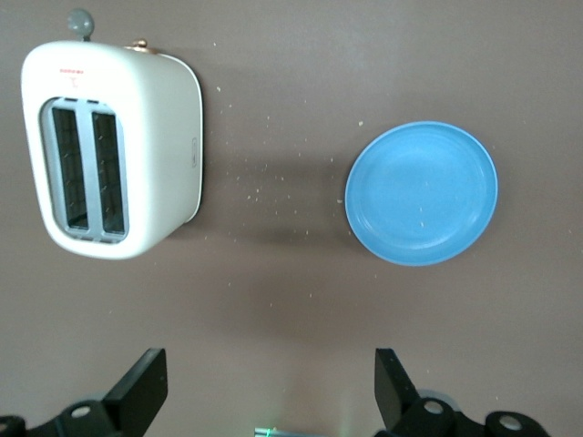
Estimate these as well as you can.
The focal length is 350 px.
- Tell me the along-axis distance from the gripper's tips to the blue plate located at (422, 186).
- 328 mm
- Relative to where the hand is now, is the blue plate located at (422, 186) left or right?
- Right
